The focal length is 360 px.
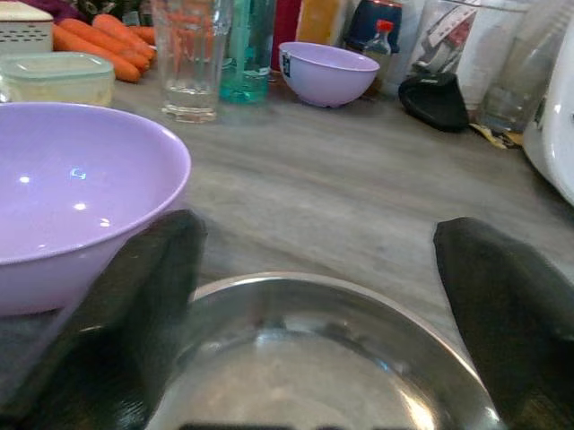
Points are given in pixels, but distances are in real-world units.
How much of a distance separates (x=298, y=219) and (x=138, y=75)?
32.5 cm

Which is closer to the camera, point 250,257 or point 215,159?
point 250,257

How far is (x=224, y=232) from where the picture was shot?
0.790ft

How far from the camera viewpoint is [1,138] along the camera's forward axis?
0.700 ft

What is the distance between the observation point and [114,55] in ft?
1.483

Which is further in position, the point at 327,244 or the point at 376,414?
the point at 327,244

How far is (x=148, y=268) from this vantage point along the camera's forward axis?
6.8cm

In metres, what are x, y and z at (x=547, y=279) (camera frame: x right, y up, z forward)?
(0.047, -0.013, 0.065)

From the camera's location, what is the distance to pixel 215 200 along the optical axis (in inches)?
10.62

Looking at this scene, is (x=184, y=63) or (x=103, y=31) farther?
(x=103, y=31)

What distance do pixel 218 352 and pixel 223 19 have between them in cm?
30.8

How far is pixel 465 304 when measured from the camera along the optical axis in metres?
0.084

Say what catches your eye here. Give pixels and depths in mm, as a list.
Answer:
- bowl [72,189]: 226 mm
- plate [314,359]: 158 mm

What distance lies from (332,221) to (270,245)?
2.33 inches

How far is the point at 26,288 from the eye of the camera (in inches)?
5.01

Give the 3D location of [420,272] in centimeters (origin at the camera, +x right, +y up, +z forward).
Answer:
(8.8, -4.2, 24.0)

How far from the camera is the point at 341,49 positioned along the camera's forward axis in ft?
1.783

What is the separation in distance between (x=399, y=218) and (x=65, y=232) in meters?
0.235
